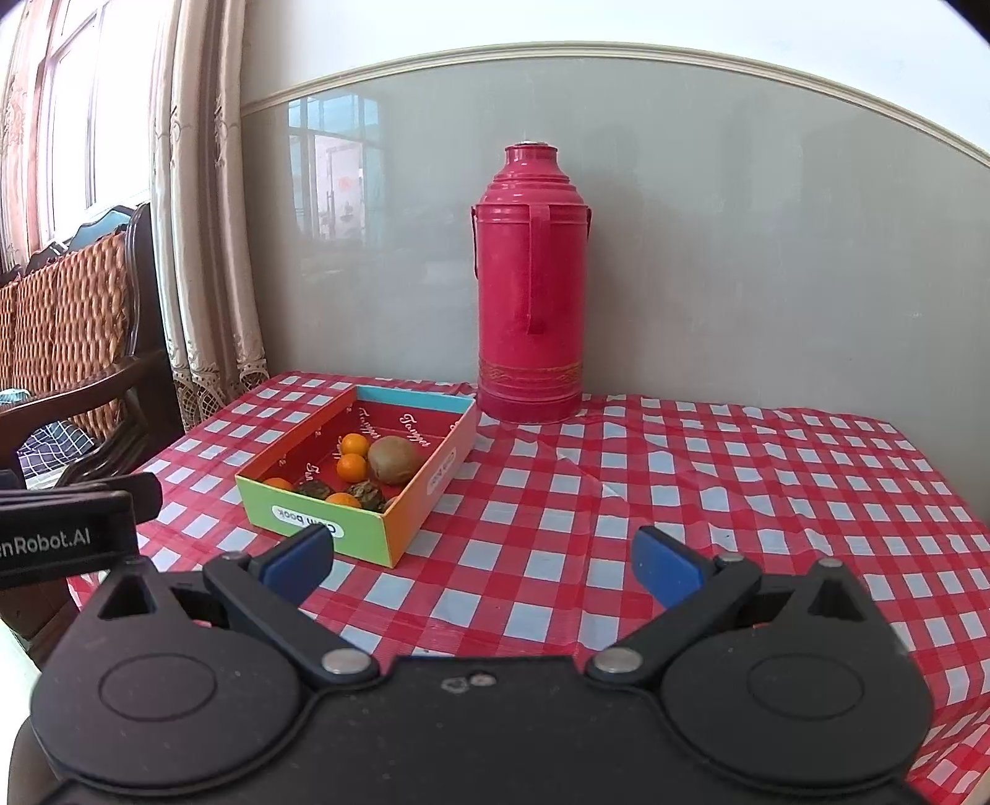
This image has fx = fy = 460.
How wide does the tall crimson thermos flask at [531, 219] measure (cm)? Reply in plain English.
The true width of the tall crimson thermos flask at [531, 219] is 13.8 cm.
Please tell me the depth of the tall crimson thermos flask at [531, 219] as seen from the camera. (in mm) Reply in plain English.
The camera sees the tall crimson thermos flask at [531, 219] at a depth of 471 mm.
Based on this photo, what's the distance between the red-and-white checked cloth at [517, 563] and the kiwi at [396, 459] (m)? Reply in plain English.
The actual distance between the red-and-white checked cloth at [517, 563] and the kiwi at [396, 459] is close to 0.170 m.
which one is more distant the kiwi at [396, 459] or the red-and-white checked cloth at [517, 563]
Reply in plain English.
Given the kiwi at [396, 459] and the red-and-white checked cloth at [517, 563], the farther one from the lens is the kiwi.
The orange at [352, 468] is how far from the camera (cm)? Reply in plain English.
Seen from the camera, the orange at [352, 468] lies at a depth of 47.3 cm.
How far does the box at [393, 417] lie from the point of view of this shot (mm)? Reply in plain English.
From the viewpoint of this photo, the box at [393, 417] is 591 mm away.
